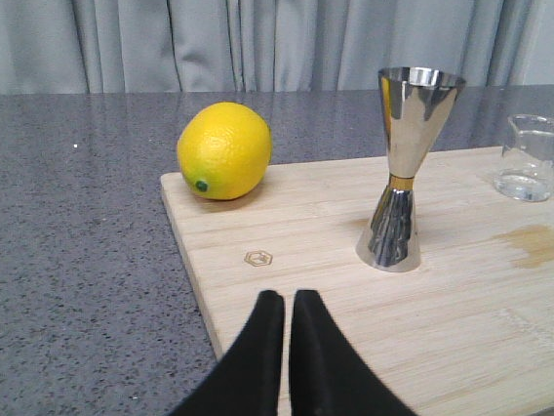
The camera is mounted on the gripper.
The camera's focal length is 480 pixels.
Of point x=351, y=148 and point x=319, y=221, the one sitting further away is point x=351, y=148.
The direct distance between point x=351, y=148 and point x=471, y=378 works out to 343 millimetres.
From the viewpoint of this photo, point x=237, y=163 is 329 millimetres away.
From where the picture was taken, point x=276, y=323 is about 96 millimetres away.
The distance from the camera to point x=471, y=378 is 222 millimetres.
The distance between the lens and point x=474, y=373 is 226 millimetres.
